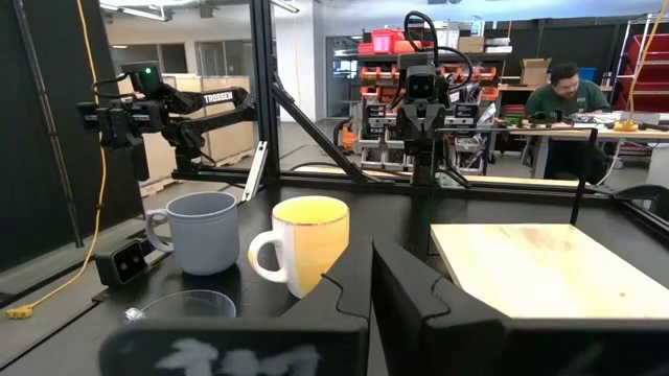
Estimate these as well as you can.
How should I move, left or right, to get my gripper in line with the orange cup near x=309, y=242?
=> left
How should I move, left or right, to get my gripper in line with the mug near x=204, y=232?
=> left
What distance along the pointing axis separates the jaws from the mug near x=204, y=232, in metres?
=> 0.27
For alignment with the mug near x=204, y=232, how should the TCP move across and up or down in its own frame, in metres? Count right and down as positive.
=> [-0.17, 0.14]
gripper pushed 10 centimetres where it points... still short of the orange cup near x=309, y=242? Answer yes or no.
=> yes
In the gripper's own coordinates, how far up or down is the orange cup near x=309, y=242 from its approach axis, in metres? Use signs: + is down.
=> 0.12
